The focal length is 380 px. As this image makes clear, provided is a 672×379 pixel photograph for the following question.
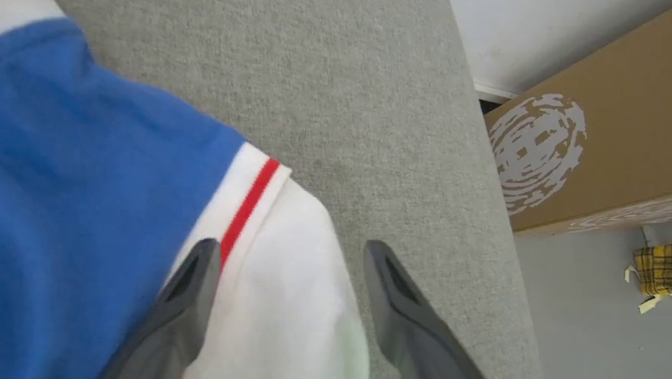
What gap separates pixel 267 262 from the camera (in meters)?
0.120

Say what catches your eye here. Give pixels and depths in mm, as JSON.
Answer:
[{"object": "brown cardboard box", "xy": [646, 118], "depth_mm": 570}]

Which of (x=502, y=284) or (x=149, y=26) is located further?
(x=502, y=284)

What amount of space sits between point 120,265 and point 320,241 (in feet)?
0.204

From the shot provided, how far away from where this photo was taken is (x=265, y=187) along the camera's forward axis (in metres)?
0.124

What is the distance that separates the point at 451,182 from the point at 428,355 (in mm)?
144

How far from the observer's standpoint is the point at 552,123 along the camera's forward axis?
2.210 feet

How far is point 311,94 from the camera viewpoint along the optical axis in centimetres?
16.7

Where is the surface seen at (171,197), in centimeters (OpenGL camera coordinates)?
(-4.9, -0.2, -10.8)

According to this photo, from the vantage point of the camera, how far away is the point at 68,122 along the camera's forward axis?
0.097m

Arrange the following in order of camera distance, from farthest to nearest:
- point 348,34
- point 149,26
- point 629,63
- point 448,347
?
point 629,63 → point 348,34 → point 149,26 → point 448,347

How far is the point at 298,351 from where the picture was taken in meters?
0.116

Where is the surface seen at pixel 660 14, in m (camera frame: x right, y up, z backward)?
(0.487, 0.264, -0.612)

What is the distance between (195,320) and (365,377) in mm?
73

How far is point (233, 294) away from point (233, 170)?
39mm

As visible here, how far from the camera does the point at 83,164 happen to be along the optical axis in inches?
3.83

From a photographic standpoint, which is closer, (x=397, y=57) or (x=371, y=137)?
(x=371, y=137)

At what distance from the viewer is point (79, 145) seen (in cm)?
9.8
